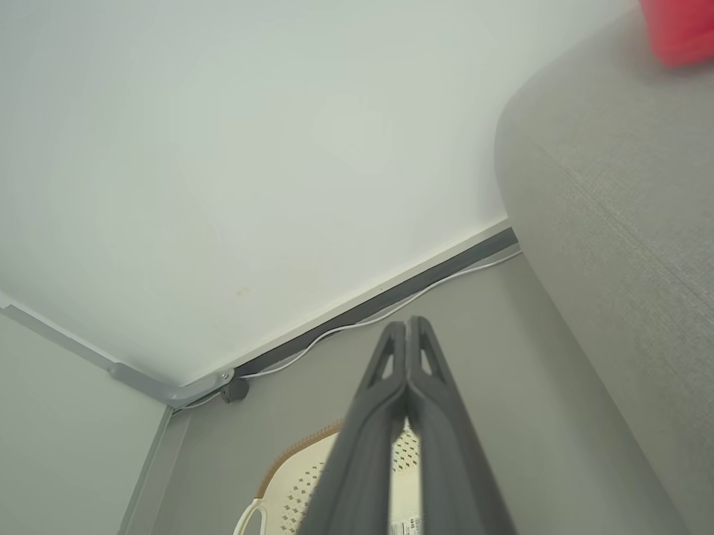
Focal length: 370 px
What distance separates the spot at pixel (81, 229) from the camera? Measure in centimetres. Leave out the unit.
75.4
How far off is the spot at pixel (30, 315) from whoever took this picture? Measure in centimetres. Leave out the unit.
85.7
I'd like to know the distance between the spot at pixel (30, 315) and the spot at pixel (81, 229). Measure in centimetres. Leave out the unit.
28.2
How far apart, point to point, are the spot at pixel (166, 384) and the spot at pixel (104, 185)? Measure in centimetres. Leave out the unit.
56.7
how far away is the spot at pixel (637, 469) from the camera in this shot
Measure in centimetres. Leave out the unit.
37.8
Between the spot at pixel (230, 457) and the spot at pixel (104, 185), what's closest to the camera?
spot at pixel (104, 185)
